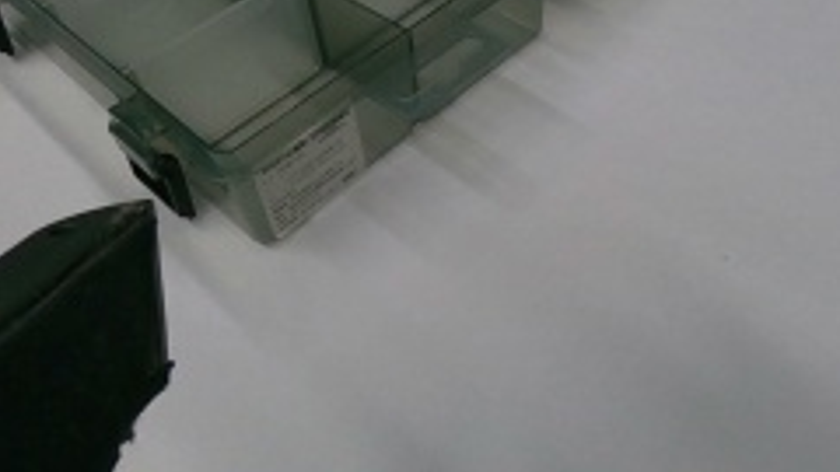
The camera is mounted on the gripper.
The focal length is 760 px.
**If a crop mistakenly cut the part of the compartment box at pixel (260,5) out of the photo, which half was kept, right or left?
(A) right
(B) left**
(A) right

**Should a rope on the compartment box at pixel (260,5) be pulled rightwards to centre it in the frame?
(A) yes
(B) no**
(A) yes

